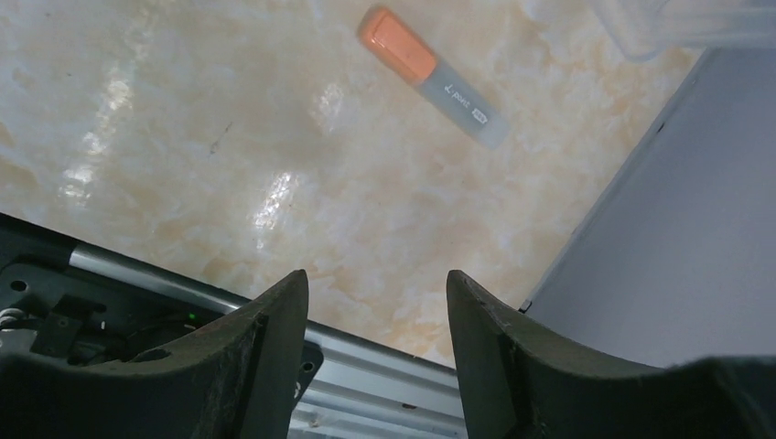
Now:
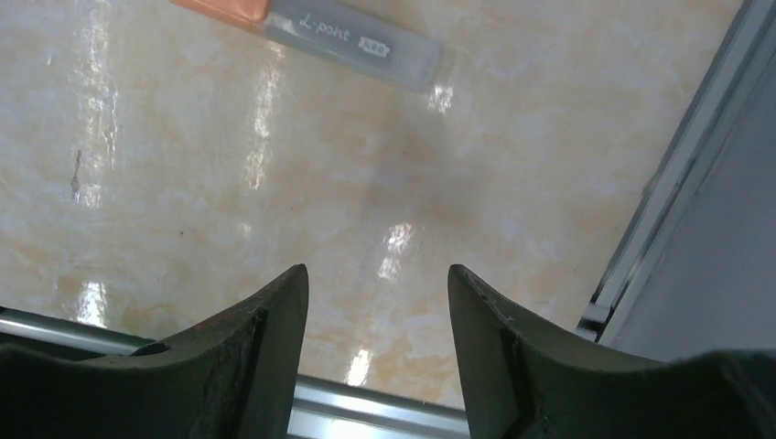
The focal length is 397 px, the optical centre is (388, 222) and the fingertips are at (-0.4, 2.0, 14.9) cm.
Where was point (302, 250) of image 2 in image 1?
[375, 234]
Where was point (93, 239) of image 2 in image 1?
[210, 196]
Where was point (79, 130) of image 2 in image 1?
[239, 106]
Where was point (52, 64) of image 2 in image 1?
[241, 50]
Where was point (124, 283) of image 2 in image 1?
[221, 238]
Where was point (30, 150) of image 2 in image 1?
[187, 110]
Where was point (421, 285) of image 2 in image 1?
[441, 272]
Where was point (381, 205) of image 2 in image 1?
[436, 213]
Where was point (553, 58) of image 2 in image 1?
[555, 147]
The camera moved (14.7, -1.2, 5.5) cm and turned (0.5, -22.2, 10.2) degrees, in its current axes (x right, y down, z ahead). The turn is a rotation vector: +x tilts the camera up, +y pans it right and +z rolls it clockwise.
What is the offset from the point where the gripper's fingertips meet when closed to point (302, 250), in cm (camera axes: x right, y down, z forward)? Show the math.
Match in image 1: (375, 234)
Lens distortion: small
Corrected for the turn = (375, 234) rotated by (-0.5, 22.2, -10.2) degrees = (537, 226)
Shift in x = 537 − 302 = 235 px
Pixels from centre = 537 − 388 = 149 px
Depth = (focal length × move right − pixels from centre × move ahead) / shift = (397 × 14.7 − 149 × 5.5) / 235 = (5835.9 − 819.5) / 235 = 5016.4 / 235 = 21.3 cm
Right of the camera = (x − centre x) × depth / focal length = (302 − 388) × 21.3 / 397 = -4.6 cm
Down from the camera = (y − centre y) × depth / focal length = (250 − 222) × 21.3 / 397 = 1.5 cm
From the fingertips = (right, down, depth) − fingertips = (-4.6, 1.5, 21.3) − (-0.4, 2.0, 14.9) = (-4.2, -0.5, 6.4) cm
Is that point where the fingertips would close? no
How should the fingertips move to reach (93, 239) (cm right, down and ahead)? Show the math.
Match in image 1: (210, 196)
Lens distortion: small
Corrected for the turn = (210, 196) rotated by (-0.5, 22.2, -10.2) degrees = (373, 218)
Shift in x = 373 − 93 = 280 px
Pixels from centre = 373 − 388 = -15 px
Depth = (focal length × move right − pixels from centre × move ahead) / shift = (397 × 14.7 − (-15) × 5.5) / 280 = (5835.9 − (-82.5)) / 280 = 5918.4 / 280 = 21.1 cm
Right of the camera ≈ -15.9 cm
Down from the camera ≈ 0.9 cm
From the fingertips = (right, down, depth) − fingertips = (-15.9, 0.9, 21.1) − (-0.4, 2.0, 14.9) = (-15.5, -1.1, 6.2) cm
Is that point where the fingertips would close? no
